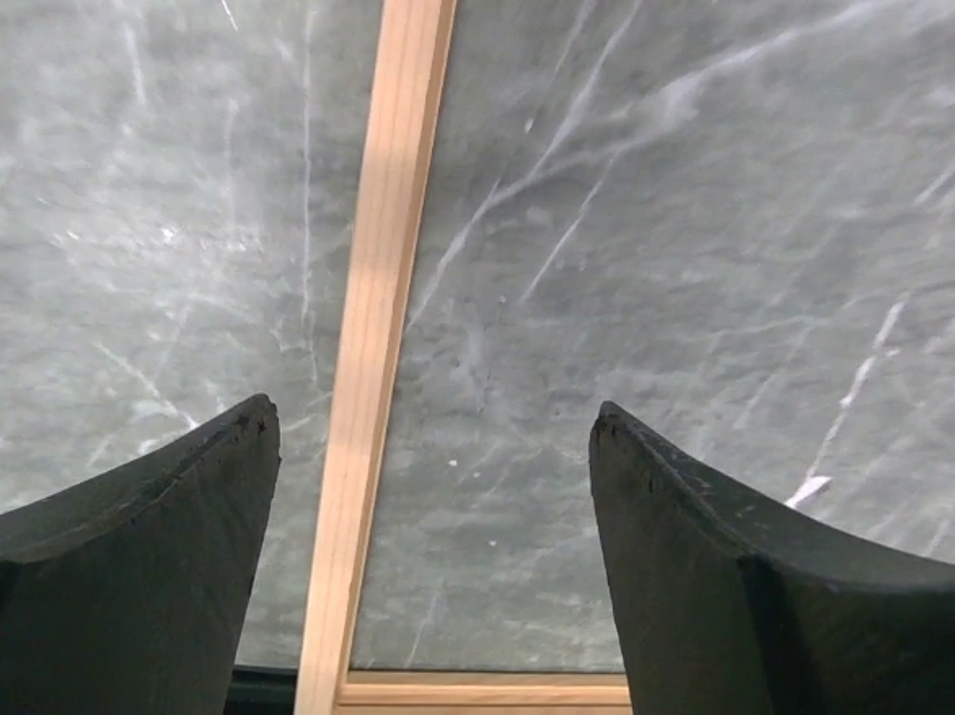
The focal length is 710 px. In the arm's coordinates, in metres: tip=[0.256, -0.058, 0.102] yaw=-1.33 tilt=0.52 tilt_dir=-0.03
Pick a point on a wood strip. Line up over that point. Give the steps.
Wood strip: pixel (380, 287)
Going straight down, the gripper lands at: (405, 283)
Error right in the image ≈ -0.008 m
Error up in the image ≈ -0.001 m
Image right, in the arm's axes = (cos(yaw), sin(yaw)) = (cos(-1.33), sin(-1.33)) = (0.238, -0.971)
Image up, in the arm's axes = (-sin(yaw), cos(yaw)) = (0.971, 0.238)
Move = error right · image right + error up · image up = -0.008 · (0.238, -0.971) + (-0.001) · (0.971, 0.238) = (-0.003, 0.008) m
Goal = tip + move = (0.256, -0.058) + (-0.003, 0.008) = (0.253, -0.050) m
Length of the move = √((-0.003)² + 0.008²) = 0.009 m
Lined up before the move (within 0.02 m)? 0.009 < 0.02, so yes
